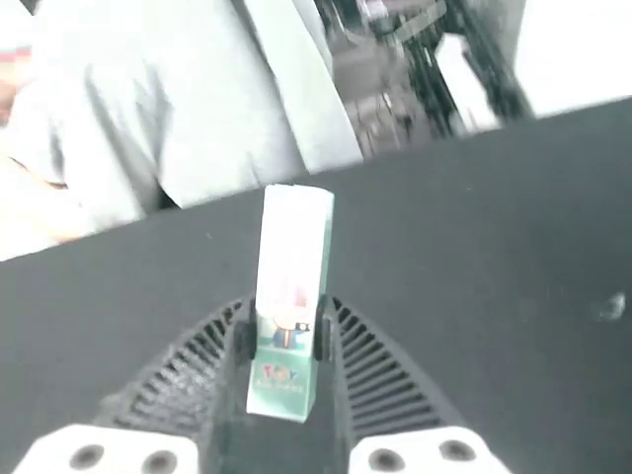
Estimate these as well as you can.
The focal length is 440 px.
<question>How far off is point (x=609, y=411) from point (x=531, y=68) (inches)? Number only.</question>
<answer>34.9</answer>
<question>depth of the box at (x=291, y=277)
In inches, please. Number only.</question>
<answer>5.2</answer>
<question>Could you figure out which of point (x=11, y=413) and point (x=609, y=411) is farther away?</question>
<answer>point (x=11, y=413)</answer>
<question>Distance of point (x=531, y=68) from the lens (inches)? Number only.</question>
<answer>38.6</answer>
